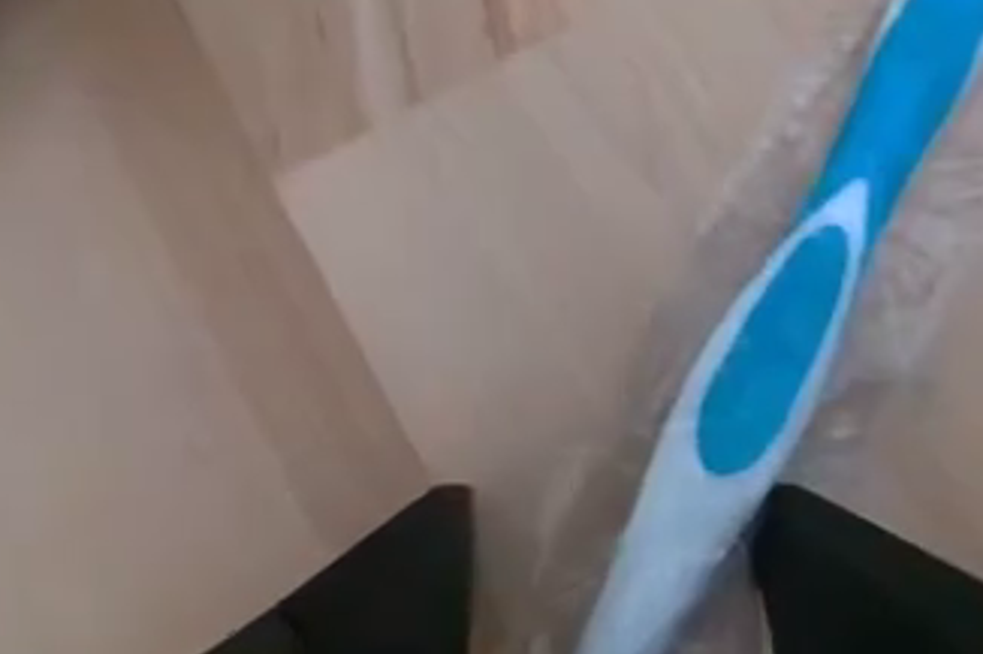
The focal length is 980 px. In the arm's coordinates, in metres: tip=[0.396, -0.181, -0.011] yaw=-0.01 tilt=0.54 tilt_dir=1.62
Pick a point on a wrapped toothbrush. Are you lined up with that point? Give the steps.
Wrapped toothbrush: at (782, 342)
Going straight down, the gripper lands at: (622, 538)
Offset right in the image ≈ 0.016 m
Offset up in the image ≈ 0.018 m
Image right, in the arm's axes = (cos(yaw), sin(yaw)) = (cos(-0.01), sin(-0.01)) = (1.000, -0.010)
Image up, in the arm's axes = (-sin(yaw), cos(yaw)) = (0.010, 1.000)
Move = offset right × image right + offset up × image up = 0.016 × (1.000, -0.010) + 0.018 × (0.010, 1.000) = (0.016, 0.018) m
Goal = tip + move = (0.396, -0.181) + (0.016, 0.018) = (0.412, -0.163) m
Distance to move = √(0.016² + 0.018²) = 0.024 m
Lined up (within 0.02 m)? 0.024 ≥ 0.02, so no
